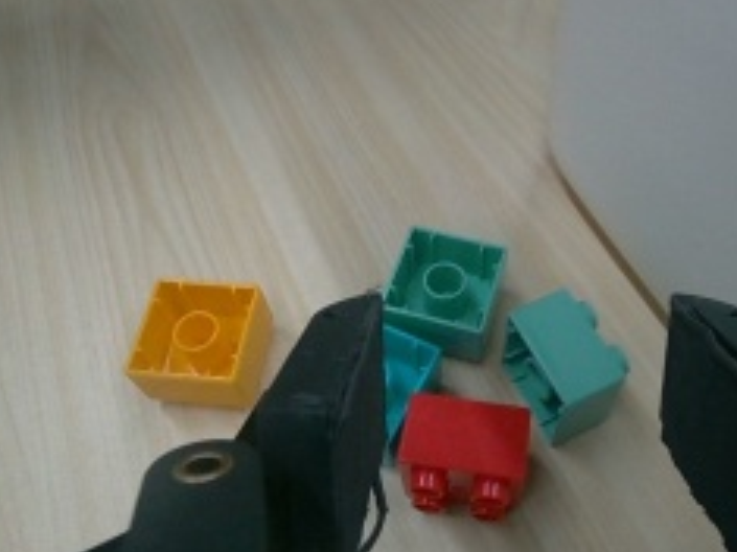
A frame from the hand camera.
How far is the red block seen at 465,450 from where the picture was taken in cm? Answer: about 16.4 centimetres
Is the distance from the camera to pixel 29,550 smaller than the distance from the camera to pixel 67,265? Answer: yes
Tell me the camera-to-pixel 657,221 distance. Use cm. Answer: about 18.5 centimetres
